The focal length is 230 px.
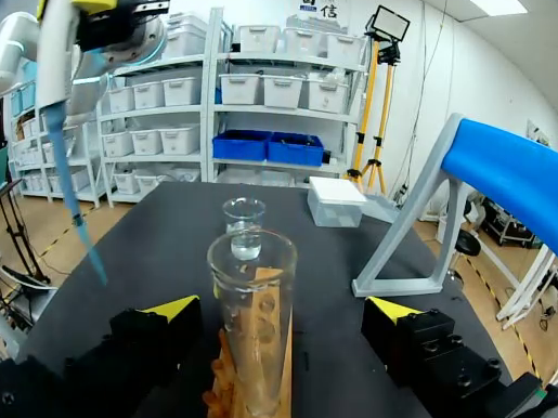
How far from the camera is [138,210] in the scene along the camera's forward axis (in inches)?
18.55

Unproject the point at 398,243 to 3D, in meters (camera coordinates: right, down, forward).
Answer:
(0.152, 0.042, 0.262)

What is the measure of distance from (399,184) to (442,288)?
92.59 inches

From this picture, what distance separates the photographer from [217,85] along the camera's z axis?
1.546 meters

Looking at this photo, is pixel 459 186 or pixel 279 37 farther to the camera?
pixel 279 37

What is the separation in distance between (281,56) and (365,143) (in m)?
1.235

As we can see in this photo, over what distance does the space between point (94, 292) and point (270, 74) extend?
2072 millimetres

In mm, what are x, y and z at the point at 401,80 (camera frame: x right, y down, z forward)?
(1249, -1348, 1846)

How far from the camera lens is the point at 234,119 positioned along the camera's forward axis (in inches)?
83.46

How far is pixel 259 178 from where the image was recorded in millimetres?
2060

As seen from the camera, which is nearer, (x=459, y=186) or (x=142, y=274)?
(x=459, y=186)

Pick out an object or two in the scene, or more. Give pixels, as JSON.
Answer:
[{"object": "test tube", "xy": [252, 325]}]

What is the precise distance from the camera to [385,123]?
1.707 meters

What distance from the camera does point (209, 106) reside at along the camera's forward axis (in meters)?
1.574

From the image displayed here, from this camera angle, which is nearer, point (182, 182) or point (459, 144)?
point (459, 144)

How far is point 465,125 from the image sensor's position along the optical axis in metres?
0.177

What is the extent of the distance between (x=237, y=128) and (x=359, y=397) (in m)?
2.292

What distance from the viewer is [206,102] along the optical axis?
155.7 cm
